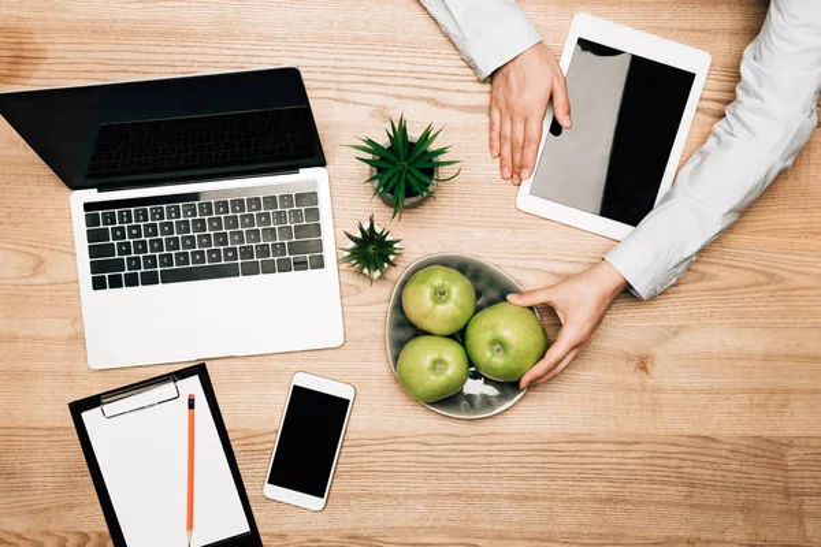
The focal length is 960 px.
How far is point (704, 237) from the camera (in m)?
1.12
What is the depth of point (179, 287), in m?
1.13
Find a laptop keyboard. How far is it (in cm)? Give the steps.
Location: (203, 235)
Edges: (88, 246), (318, 227)
Apparent size = sqrt((318 - 88)^2 + (246 - 227)^2) = 231 px
Physical size ≈ 27.2 cm
Distance from the camera = focal length * physical size / apparent size = 960 * 27.2 / 231 = 113.0 cm
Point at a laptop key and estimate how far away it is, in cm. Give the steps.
Location: (199, 272)
Edges: (160, 276), (238, 270)
Apparent size = sqrt((238 - 160)^2 + (276 - 270)^2) = 78 px
Physical size ≈ 9.2 cm
Distance from the camera = focal length * physical size / apparent size = 960 * 9.2 / 78 = 113.2 cm
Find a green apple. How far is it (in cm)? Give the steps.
Location: (505, 341)
Edges: (465, 348), (545, 334)
Apparent size = sqrt((545 - 465)^2 + (348 - 334)^2) = 81 px
Physical size ≈ 9.0 cm
Distance from the camera = focal length * physical size / apparent size = 960 * 9.0 / 81 = 106.7 cm
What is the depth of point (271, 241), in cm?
113.2
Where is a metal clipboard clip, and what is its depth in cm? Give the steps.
Location: (140, 397)
Edges: (100, 409), (178, 387)
Apparent size = sqrt((178 - 100)^2 + (409 - 387)^2) = 81 px
Physical size ≈ 9.6 cm
Distance from the camera = focal length * physical size / apparent size = 960 * 9.6 / 81 = 113.8 cm
